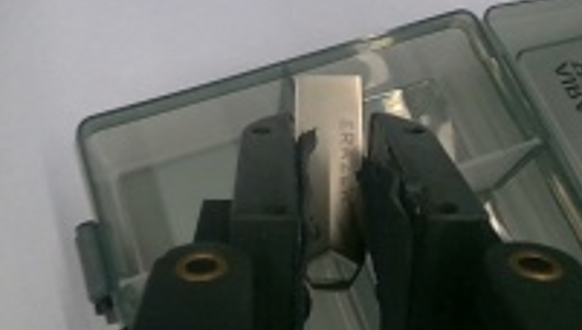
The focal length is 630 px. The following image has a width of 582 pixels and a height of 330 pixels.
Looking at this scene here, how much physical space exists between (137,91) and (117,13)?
36 millimetres

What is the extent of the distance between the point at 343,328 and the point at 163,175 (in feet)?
0.26

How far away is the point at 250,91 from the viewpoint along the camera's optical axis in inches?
7.67

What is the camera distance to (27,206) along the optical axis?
0.694 feet

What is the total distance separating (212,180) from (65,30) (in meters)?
0.09

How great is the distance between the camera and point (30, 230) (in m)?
0.21

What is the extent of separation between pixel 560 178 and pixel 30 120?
17.7 cm

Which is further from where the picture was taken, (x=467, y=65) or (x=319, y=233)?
(x=467, y=65)

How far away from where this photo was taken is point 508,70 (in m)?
0.20

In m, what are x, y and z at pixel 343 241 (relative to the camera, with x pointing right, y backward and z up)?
(0.008, -0.094, -0.011)

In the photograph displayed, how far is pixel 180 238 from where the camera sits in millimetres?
211

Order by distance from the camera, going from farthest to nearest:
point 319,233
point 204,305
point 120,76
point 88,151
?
point 120,76
point 88,151
point 319,233
point 204,305

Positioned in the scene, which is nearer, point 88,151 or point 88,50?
point 88,151

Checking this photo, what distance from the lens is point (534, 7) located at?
221 millimetres

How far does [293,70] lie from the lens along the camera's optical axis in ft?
0.63

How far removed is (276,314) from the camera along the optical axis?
2.87 inches

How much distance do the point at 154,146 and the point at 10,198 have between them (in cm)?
5.3

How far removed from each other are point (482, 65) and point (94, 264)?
0.14m

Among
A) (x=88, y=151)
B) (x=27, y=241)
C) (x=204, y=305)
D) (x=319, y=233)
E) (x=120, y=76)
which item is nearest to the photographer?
(x=204, y=305)

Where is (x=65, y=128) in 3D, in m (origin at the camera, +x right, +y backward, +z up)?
(-0.081, -0.223, 0.013)

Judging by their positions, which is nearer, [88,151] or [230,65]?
[88,151]

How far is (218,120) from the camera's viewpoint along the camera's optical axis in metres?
0.21

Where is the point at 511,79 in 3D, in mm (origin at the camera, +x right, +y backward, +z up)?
(70, -200, 27)
